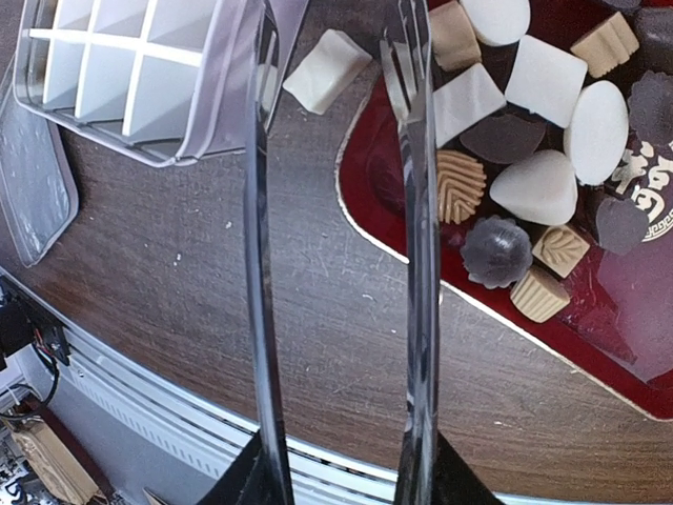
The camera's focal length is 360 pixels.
To tow the chocolate located at (496, 253) further from the centre of the photo, which side of it should the rope be tied to, left or right?
Answer: right
If the red tray located at (611, 331) were pushed directly toward the centre of the photo, which way would it move in the image, right or left?
Answer: left
